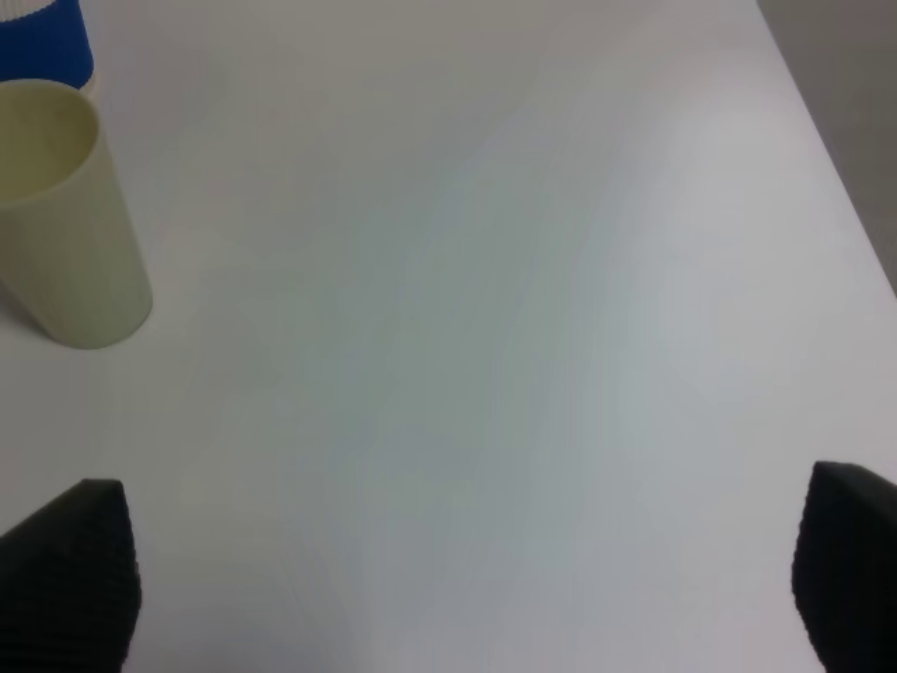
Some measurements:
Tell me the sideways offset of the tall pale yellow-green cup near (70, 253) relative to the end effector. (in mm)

153 millimeters left.

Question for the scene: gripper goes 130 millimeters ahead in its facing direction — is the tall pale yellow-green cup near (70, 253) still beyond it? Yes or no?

Yes.

